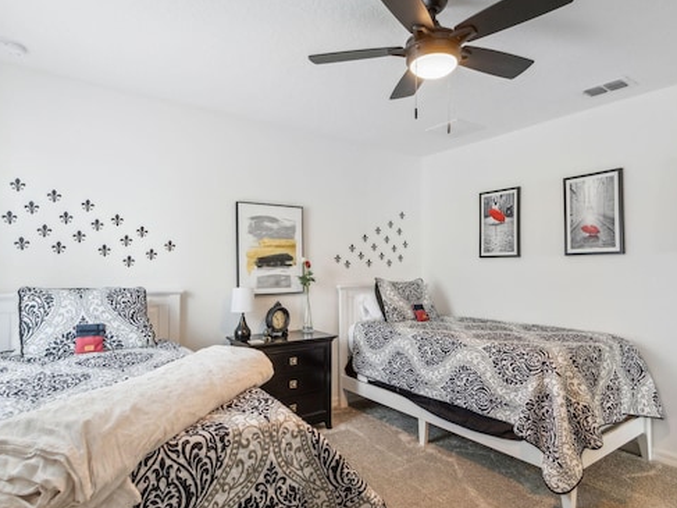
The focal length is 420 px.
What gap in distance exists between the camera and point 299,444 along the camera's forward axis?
1413 millimetres

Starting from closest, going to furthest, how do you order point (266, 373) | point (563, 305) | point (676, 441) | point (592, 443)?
point (266, 373)
point (592, 443)
point (676, 441)
point (563, 305)

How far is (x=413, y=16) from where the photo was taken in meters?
1.72

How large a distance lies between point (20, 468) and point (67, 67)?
2.58 meters

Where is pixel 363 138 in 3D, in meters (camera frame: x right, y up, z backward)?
(0.25, 1.09, -4.01)

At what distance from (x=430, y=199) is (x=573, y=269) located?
173cm

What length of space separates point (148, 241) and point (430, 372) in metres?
2.23

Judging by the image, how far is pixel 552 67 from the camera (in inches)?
100

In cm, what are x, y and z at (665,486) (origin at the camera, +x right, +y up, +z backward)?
(192, -136, -235)

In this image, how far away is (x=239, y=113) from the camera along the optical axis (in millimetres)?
3456

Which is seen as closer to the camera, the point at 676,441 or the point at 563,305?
the point at 676,441

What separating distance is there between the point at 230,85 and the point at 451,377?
2464 millimetres

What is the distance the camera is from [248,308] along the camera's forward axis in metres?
3.18

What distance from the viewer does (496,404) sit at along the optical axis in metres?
2.45

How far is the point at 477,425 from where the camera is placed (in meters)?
2.55

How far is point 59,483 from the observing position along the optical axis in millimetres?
945

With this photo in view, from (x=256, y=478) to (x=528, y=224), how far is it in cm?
315

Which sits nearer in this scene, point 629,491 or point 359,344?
point 629,491

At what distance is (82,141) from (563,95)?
3341 mm

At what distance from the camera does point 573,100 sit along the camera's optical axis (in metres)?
3.04

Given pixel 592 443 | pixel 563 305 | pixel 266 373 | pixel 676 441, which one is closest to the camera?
pixel 266 373

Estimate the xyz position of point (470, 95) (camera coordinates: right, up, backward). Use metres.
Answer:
(0.95, 1.13, -2.99)

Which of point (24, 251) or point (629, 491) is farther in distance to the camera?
point (24, 251)
